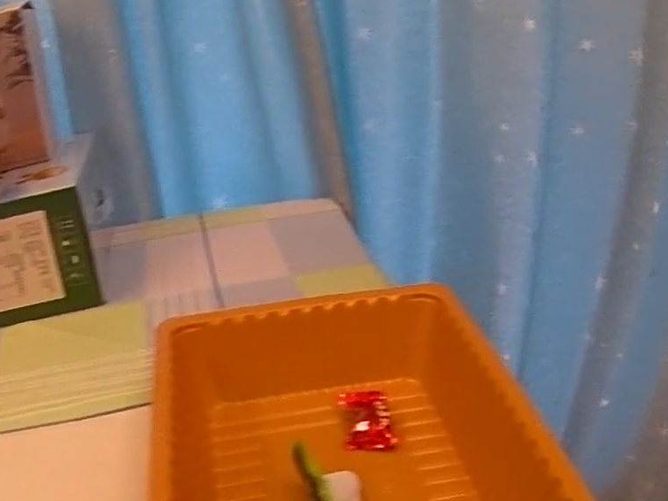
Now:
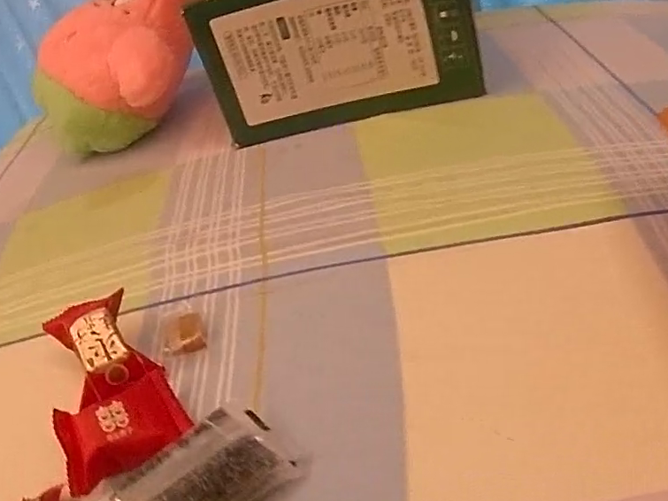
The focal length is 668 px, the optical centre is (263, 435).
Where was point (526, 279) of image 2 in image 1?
[52, 454]
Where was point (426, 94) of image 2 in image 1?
[56, 305]
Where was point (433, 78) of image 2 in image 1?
[60, 293]
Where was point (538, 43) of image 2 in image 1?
[174, 253]
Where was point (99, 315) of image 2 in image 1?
out of view
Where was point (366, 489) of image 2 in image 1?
out of view
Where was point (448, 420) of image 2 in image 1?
out of view
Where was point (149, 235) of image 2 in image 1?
out of view
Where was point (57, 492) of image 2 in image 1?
out of view
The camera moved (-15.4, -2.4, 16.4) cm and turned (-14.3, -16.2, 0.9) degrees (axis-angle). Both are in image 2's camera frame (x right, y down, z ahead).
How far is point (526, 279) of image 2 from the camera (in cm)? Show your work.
Same point in image 1: (52, 454)
Lens distortion: too large to triangulate
Depth ≈ 31.8 cm
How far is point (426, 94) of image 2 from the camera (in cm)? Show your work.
Same point in image 1: (56, 305)
Lens distortion: too large to triangulate
Depth ≈ 44.5 cm
